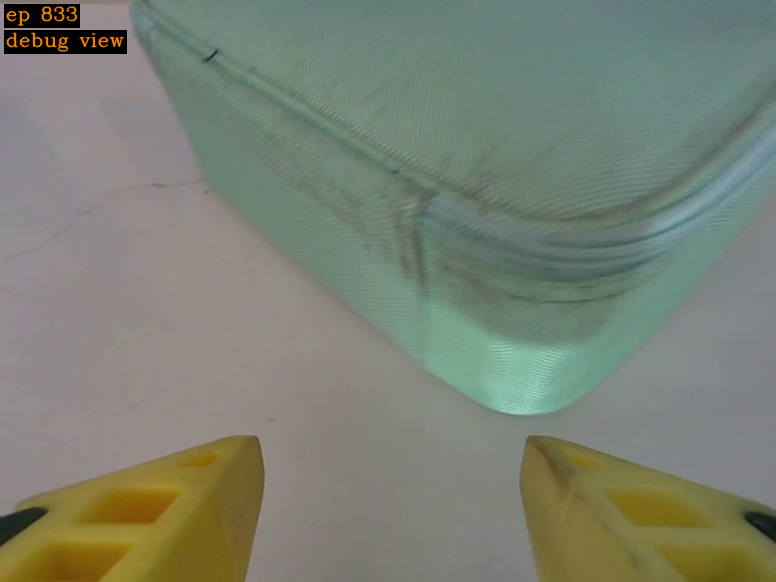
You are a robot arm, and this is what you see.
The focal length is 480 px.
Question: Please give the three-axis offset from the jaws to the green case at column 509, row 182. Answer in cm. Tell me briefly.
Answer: Should be 2.8 centimeters right, 4.4 centimeters up and 4.5 centimeters forward.

